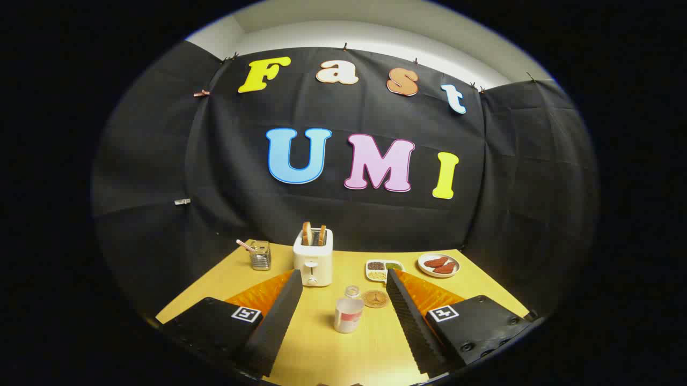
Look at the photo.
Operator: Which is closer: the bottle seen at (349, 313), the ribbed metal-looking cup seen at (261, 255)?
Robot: bottle
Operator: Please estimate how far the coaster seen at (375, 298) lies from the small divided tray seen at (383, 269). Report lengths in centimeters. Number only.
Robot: 17.4
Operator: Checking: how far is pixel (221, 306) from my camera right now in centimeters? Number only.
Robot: 6.0
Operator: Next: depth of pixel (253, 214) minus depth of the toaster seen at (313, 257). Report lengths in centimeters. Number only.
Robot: 31.0
